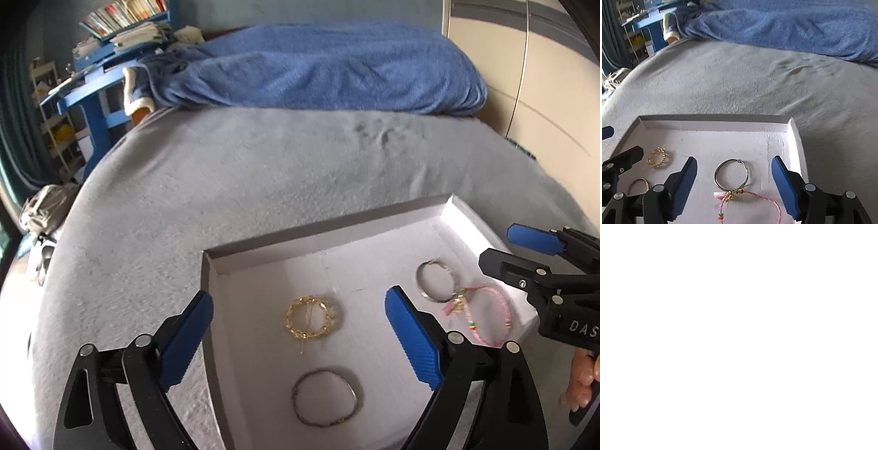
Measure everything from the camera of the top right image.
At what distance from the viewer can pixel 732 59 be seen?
0.50 m

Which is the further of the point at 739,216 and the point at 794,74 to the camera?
the point at 794,74

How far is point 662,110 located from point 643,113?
0.194 feet

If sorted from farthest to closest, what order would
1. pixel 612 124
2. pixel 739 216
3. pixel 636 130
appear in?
pixel 612 124 → pixel 636 130 → pixel 739 216

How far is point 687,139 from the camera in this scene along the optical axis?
0.777 ft

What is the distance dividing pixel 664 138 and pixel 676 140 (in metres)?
0.03

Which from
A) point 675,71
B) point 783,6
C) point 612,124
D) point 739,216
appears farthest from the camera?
point 783,6

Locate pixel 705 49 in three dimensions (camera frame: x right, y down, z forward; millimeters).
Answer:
(-160, -301, 638)

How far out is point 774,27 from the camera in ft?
2.03

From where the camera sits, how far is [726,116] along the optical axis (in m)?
0.23

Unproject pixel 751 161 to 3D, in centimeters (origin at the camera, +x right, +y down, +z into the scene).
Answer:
(1.7, 7.0, 19.8)

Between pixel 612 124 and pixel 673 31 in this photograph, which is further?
pixel 673 31

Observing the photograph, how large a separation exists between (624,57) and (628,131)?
1.90 metres

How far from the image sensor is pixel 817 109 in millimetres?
279

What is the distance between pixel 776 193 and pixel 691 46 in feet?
2.46

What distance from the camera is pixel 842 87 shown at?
1.134ft

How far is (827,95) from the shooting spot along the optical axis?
1.032 ft

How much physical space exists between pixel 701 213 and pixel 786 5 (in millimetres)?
976

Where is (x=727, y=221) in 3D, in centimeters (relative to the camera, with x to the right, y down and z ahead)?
(-1.4, 12.7, 13.6)

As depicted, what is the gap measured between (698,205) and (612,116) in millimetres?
364

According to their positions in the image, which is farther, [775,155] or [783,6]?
[783,6]

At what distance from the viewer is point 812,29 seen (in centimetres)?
56.7

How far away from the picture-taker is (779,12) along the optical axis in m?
0.62
